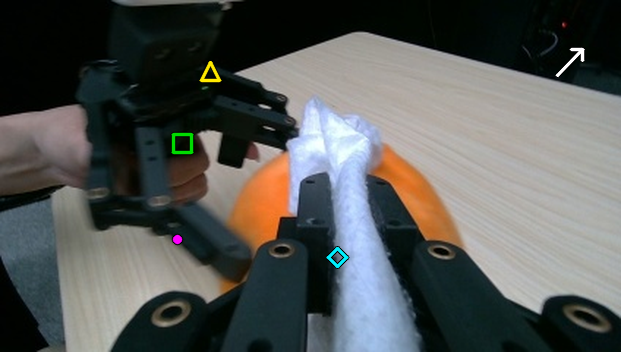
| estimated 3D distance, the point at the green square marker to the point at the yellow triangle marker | 1.9 in |
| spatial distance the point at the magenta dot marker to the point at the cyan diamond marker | 3.5 in |
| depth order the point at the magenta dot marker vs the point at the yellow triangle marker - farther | the point at the yellow triangle marker |
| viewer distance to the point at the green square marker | 7.9 in |
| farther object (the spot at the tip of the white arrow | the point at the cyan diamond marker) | the spot at the tip of the white arrow |
